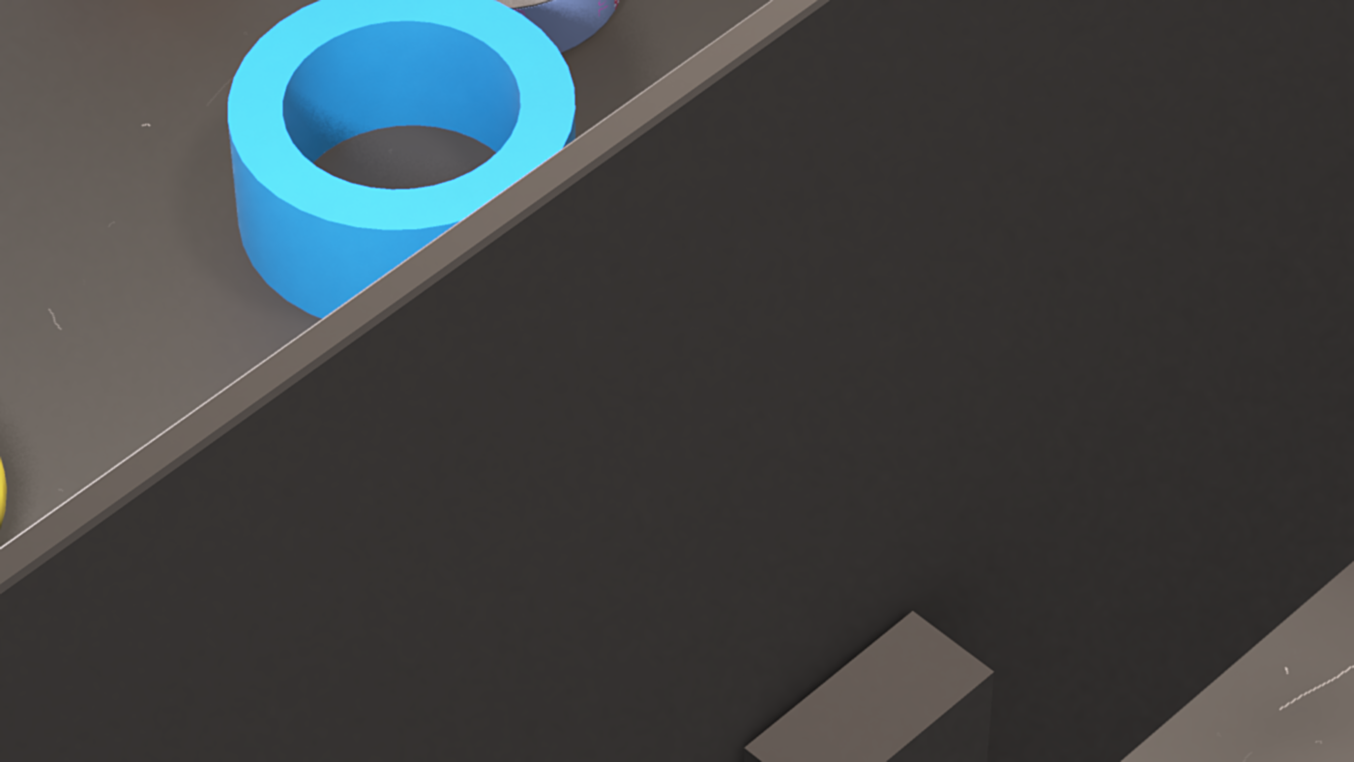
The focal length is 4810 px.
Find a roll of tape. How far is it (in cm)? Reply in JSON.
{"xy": [372, 86], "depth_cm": 157.7}
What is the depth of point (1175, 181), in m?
1.079
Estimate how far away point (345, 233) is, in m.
1.500
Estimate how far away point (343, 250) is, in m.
1.506
